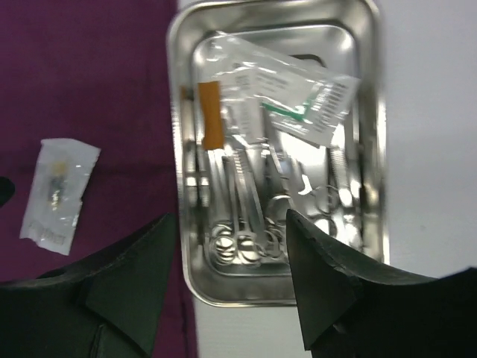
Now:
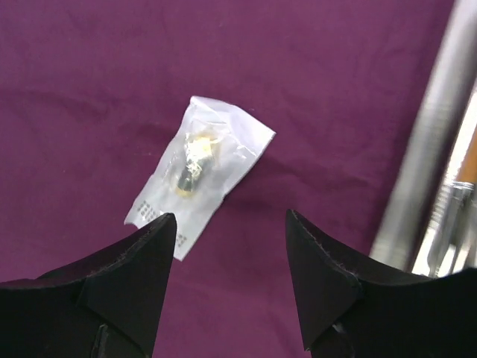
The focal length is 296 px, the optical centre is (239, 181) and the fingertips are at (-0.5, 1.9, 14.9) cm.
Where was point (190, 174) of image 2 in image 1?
[54, 191]
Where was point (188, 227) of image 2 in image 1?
[65, 228]
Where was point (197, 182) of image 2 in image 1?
[60, 195]
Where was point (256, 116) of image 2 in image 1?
[85, 142]
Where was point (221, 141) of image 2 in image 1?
[67, 163]
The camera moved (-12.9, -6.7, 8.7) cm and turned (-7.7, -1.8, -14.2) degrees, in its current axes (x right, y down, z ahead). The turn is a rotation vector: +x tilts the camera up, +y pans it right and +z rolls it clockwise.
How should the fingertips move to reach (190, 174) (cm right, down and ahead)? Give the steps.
Same point in image 1: (54, 191)
Lens distortion: small
With the camera's turn undone = (54, 191) rotated by (7.7, 1.8, 14.2) degrees = (72, 107)
Parallax in x = 72 - 190 = -118 px
Pixels from centre = 72 - 239 = -167 px
Depth = (focal length · move right - pixels from centre · move ahead) / parallax = (296 · (-12.9) - (-167) · 8.7) / (-118) = (-3818.4 - (-1452.9)) / (-118) = -2365.5 / (-118) = 20.0 cm
Right of the camera = (x - centre x) · depth / focal length = (190 - 239) · 20.0 / 296 = -3.3 cm
Down from the camera = (y - centre y) · depth / focal length = (174 - 181) · 20.0 / 296 = -0.5 cm
From the fingertips = (right, down, depth) - fingertips = (-3.3, -0.5, 20.0) - (-0.5, 1.9, 14.9) = (-2.8, -2.4, 5.1) cm
Between the fingers? no
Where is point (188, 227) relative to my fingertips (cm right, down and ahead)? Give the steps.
Same point in image 1: (65, 228)
Lens distortion: small
With the camera's turn undone = (65, 228) rotated by (7.7, 1.8, 14.2) degrees = (76, 146)
Parallax in x = 76 - 188 = -112 px
Pixels from centre = 76 - 239 = -163 px
Depth = (focal length · move right - pixels from centre · move ahead) / parallax = (296 · (-12.9) - (-163) · 8.7) / (-112) = (-3818.4 - (-1418.1)) / (-112) = -2400.3 / (-112) = 21.4 cm
Right of the camera = (x - centre x) · depth / focal length = (188 - 239) · 21.4 / 296 = -3.7 cm
Down from the camera = (y - centre y) · depth / focal length = (227 - 181) · 21.4 / 296 = 3.3 cm
From the fingertips = (right, down, depth) - fingertips = (-3.7, 3.3, 21.4) - (-0.5, 1.9, 14.9) = (-3.2, 1.4, 6.5) cm
Between the fingers? no
